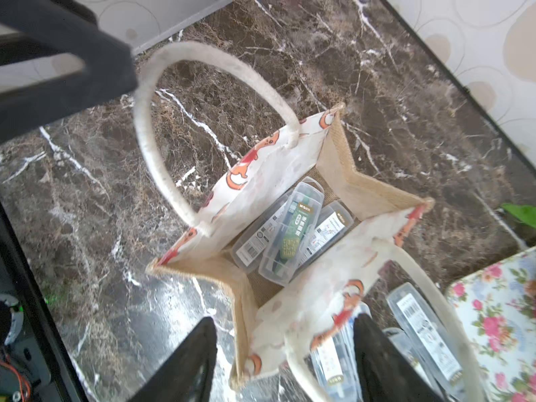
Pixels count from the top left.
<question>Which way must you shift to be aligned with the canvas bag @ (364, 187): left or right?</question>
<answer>right</answer>
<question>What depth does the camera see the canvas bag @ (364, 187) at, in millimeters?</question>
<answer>roughly 226 mm</answer>
